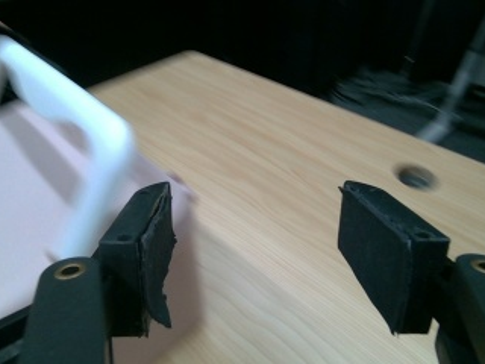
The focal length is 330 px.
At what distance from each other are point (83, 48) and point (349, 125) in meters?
1.00

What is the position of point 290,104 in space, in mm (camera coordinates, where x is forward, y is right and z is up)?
(569, 81, 134)

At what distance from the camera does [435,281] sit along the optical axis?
0.07 metres

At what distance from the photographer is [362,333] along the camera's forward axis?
0.918ft

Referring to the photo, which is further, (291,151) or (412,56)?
(412,56)

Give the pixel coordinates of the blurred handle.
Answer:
(101, 123)

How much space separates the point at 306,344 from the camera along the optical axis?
0.892 ft

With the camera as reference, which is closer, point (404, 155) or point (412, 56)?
point (404, 155)

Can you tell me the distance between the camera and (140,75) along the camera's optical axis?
26.22 inches

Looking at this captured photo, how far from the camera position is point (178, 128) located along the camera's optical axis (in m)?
0.52

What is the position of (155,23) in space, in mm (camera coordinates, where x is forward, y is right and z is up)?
(1282, -345, 626)

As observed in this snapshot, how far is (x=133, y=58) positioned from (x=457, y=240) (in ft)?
4.11

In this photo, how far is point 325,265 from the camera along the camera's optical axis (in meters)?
0.33

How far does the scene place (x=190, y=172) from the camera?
438 mm

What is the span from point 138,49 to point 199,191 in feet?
3.52

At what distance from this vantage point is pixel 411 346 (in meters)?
0.27

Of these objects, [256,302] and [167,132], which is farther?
[167,132]

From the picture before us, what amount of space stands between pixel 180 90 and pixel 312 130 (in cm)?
26.5
